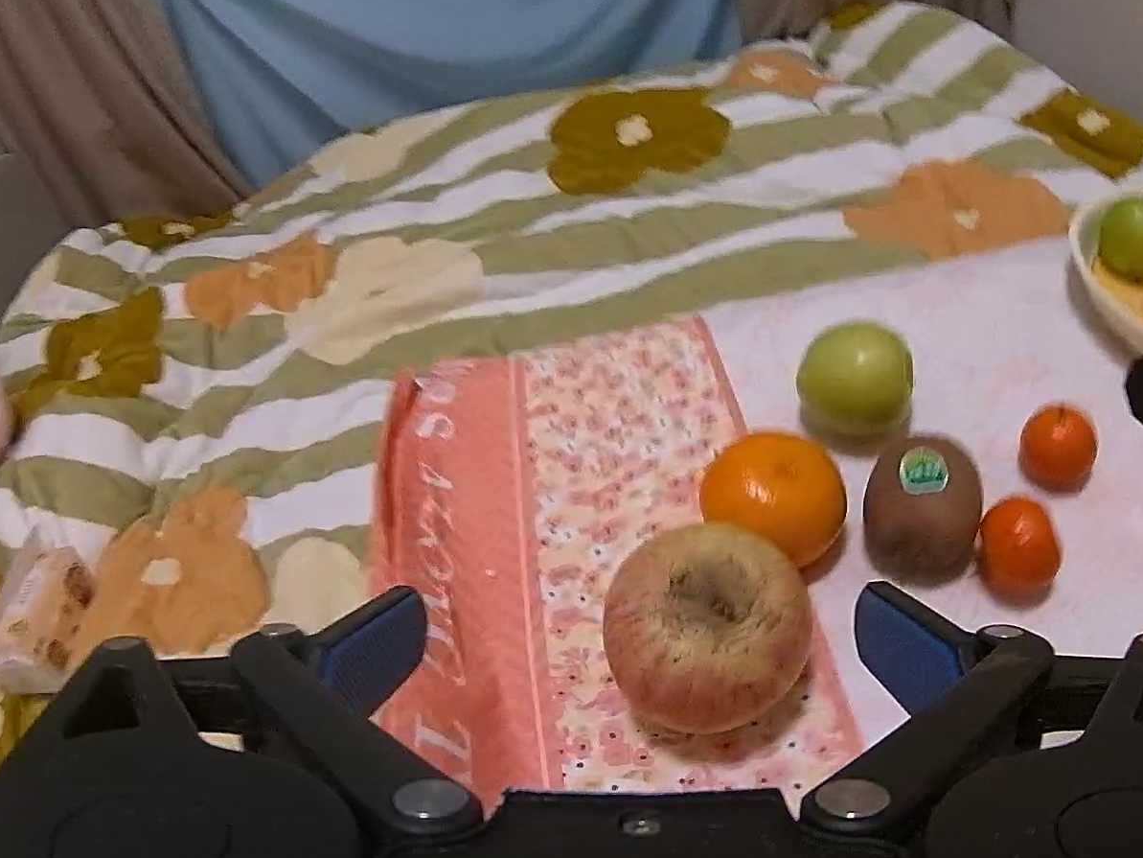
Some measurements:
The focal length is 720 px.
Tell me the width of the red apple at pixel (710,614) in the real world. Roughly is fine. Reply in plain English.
The red apple at pixel (710,614) is roughly 7 cm across.

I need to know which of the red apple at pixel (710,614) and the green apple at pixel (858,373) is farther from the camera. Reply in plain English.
Of the pair the red apple at pixel (710,614) and the green apple at pixel (858,373), the one farther out is the green apple.

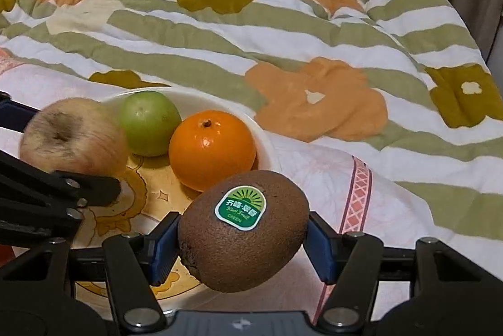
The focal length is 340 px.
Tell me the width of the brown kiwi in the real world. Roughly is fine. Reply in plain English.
The brown kiwi is roughly 5 cm across.

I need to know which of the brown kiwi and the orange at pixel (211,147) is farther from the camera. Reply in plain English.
Of the pair the brown kiwi and the orange at pixel (211,147), the one farther out is the orange.

